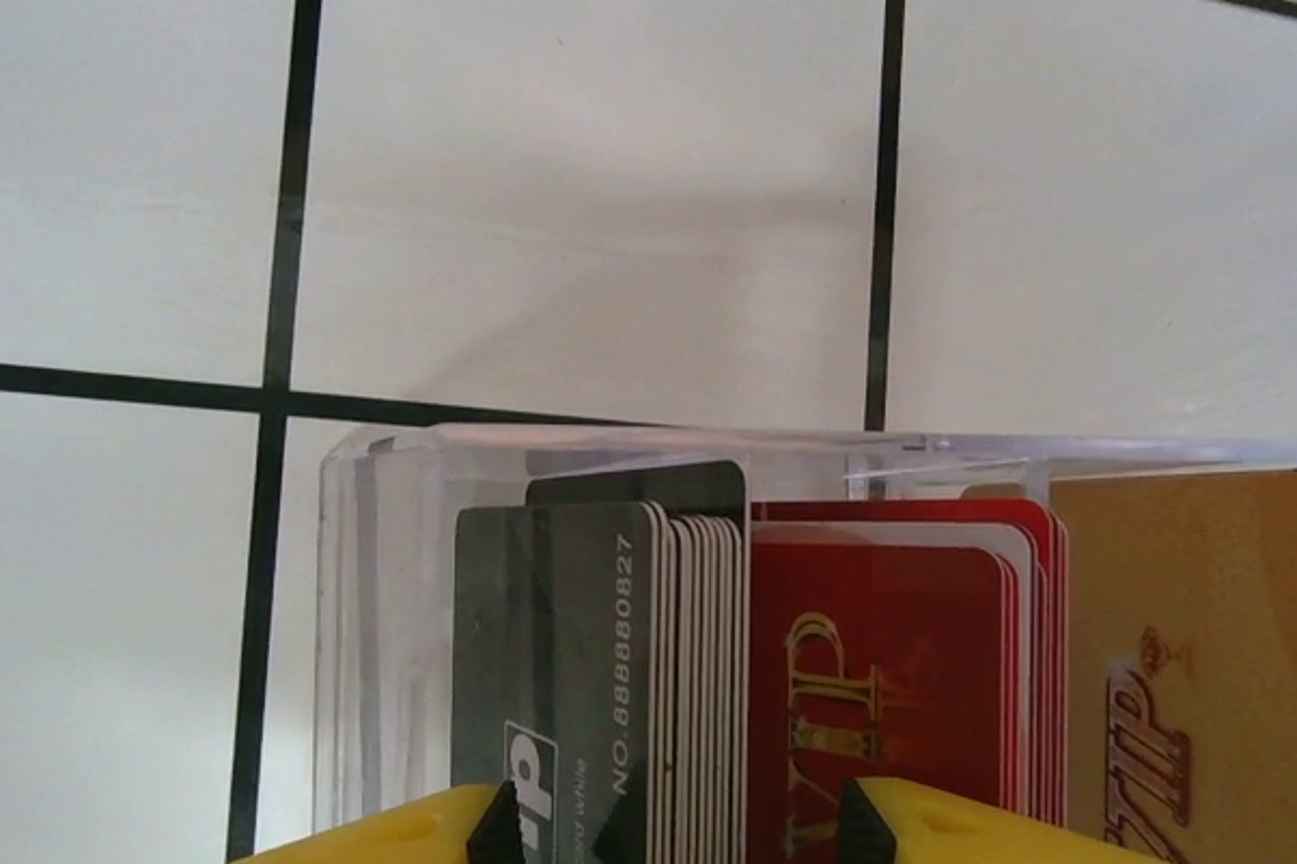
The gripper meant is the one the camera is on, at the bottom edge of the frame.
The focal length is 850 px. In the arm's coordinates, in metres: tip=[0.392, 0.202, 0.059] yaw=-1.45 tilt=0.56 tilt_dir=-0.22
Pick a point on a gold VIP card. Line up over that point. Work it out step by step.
Gold VIP card: at (1201, 677)
Going straight down, the gripper lands at: (679, 827)
Gap right in the picture: about 0.056 m
Gap up in the picture: about 0.015 m
Picture right, in the arm's axes = (cos(yaw), sin(yaw)) = (cos(-1.45), sin(-1.45)) = (0.121, -0.993)
Picture up, in the arm's axes = (-sin(yaw), cos(yaw)) = (0.993, 0.121)
Move = gap right * picture right + gap up * picture up = 0.056 * (0.121, -0.993) + 0.015 * (0.993, 0.121) = (0.022, -0.054) m
New position = tip + move = (0.392, 0.202) + (0.022, -0.054) = (0.414, 0.148) m
Distance to move = sqrt(0.022^2 + (-0.054)^2) = 0.058 m
Lined up to begin with (within 0.02 m)? 0.058 >= 0.02, so no
